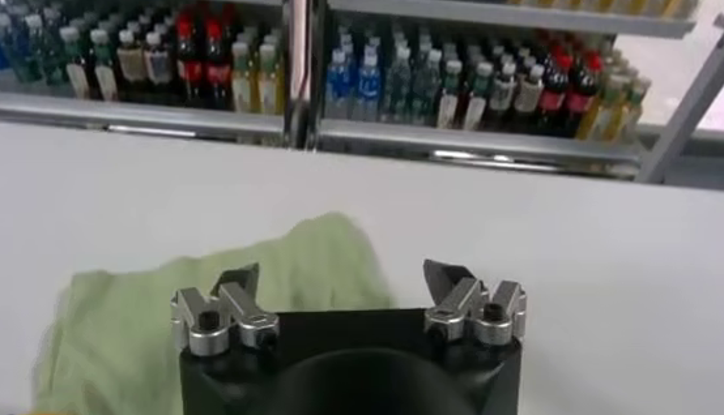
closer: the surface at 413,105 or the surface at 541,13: The surface at 541,13
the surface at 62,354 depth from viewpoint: 19 cm
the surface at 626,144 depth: 122 cm
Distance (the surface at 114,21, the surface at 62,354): 121 cm
